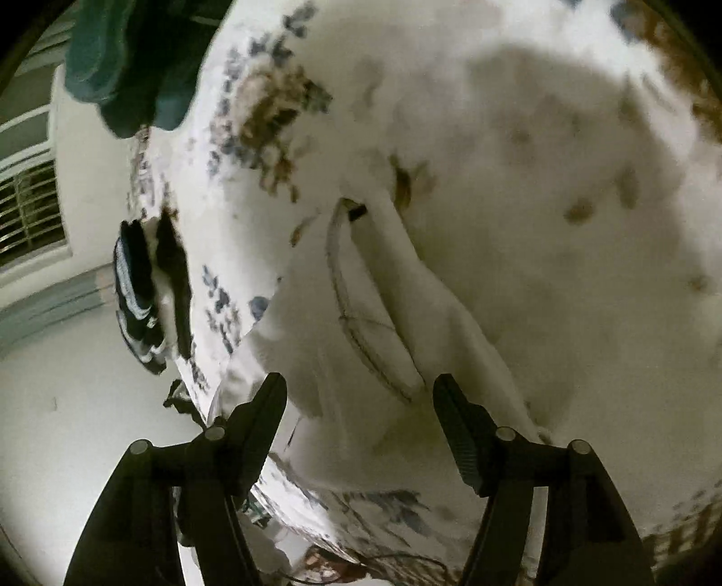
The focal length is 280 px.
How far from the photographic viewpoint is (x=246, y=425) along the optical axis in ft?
0.267

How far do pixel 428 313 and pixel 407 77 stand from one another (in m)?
0.141

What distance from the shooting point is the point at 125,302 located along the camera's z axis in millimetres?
388

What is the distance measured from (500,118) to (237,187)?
268 mm

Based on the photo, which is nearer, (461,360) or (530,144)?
(530,144)

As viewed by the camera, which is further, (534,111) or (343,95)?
(343,95)

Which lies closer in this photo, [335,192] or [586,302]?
[586,302]

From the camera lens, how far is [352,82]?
0.144 m

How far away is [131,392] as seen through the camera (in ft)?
5.130

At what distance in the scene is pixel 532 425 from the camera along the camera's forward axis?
12.0 cm

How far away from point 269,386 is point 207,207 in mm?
329

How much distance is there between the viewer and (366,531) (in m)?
0.292

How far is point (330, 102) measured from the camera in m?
0.161

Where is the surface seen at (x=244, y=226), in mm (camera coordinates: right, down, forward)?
(-124, -88, 275)

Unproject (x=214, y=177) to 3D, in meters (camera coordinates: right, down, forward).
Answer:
(-0.188, -0.169, 0.297)

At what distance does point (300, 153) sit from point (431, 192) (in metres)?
0.120

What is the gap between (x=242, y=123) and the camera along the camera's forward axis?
0.771 feet
